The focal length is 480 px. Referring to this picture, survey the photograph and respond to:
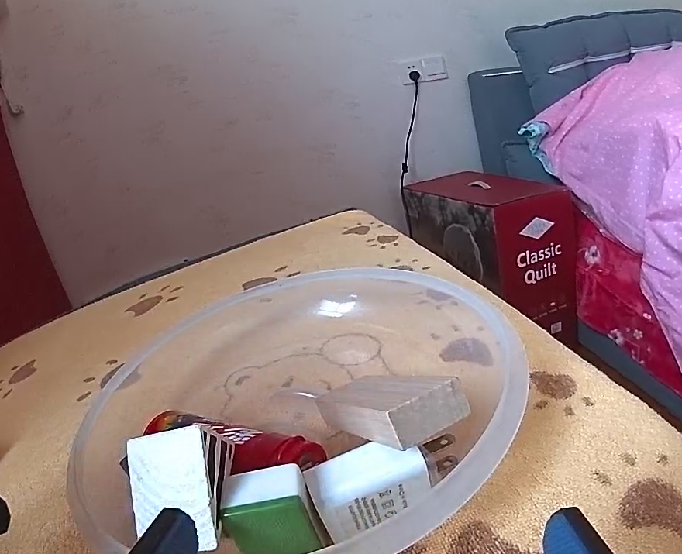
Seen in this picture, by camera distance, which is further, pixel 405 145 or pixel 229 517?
pixel 405 145

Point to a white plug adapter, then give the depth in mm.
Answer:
[378, 494], 149 mm

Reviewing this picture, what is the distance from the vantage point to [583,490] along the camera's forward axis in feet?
0.512

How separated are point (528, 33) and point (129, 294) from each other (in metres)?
1.472

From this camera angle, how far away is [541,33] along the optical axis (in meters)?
1.369

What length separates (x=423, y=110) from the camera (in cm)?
161.6

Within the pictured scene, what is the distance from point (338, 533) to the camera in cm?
14.6

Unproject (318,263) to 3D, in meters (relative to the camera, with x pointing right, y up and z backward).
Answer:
(-0.021, 0.013, -0.447)

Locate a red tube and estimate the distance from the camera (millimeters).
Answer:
[273,445], 180 millimeters

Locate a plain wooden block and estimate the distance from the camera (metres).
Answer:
[394,411], 0.154 metres

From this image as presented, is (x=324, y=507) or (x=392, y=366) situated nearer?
(x=324, y=507)

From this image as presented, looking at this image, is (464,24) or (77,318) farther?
(464,24)

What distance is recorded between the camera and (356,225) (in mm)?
528

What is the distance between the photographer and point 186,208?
5.093 ft

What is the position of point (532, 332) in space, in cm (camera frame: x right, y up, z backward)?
(11.3, -3.0, -26.7)

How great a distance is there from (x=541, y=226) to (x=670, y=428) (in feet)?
3.702

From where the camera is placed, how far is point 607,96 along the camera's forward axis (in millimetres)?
1276

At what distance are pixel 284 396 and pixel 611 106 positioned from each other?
54.59 inches

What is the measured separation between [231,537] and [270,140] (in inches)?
60.06

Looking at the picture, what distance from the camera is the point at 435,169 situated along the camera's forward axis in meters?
1.675
